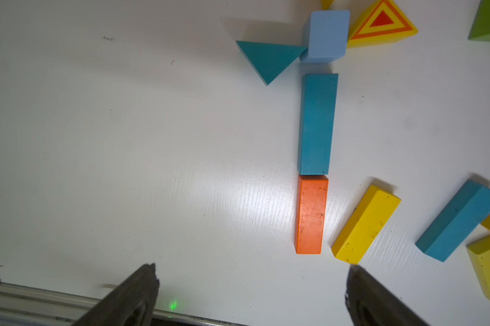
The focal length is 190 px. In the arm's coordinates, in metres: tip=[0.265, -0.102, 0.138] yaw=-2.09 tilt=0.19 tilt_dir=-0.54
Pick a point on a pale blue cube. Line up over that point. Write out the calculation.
Pale blue cube: pixel (325, 36)
Spot straight below the gripper: (251, 179)
Gap right in the image ≈ 0.058 m
Gap up in the image ≈ 0.124 m
Image right, in the arm's axes = (cos(yaw), sin(yaw)) = (cos(-2.09), sin(-2.09)) = (-0.496, -0.868)
Image up, in the arm's axes = (-sin(yaw), cos(yaw)) = (0.868, -0.496)
Move = gap right × image right + gap up × image up = 0.058 × (-0.496, -0.868) + 0.124 × (0.868, -0.496) = (0.079, -0.112) m
New position = tip + move = (0.265, -0.102) + (0.079, -0.112) = (0.344, -0.214) m
Length of the move = √(0.079² + (-0.112)²) = 0.137 m
Already lined up (within 0.02 m)? 0.137 ≥ 0.02, so no
